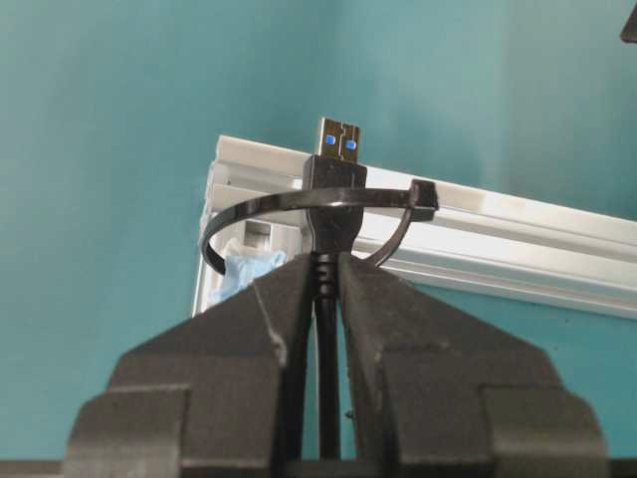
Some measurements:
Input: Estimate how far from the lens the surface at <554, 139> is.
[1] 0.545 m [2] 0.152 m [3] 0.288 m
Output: 3
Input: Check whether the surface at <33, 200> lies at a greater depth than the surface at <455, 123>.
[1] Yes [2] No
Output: 2
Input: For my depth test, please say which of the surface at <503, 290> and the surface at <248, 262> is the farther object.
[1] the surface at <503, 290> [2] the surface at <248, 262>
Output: 1
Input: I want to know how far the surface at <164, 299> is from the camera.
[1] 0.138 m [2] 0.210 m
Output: 2
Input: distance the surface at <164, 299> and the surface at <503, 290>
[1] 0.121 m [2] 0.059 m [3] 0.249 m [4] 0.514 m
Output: 1
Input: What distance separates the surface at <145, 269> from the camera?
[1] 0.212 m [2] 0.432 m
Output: 1
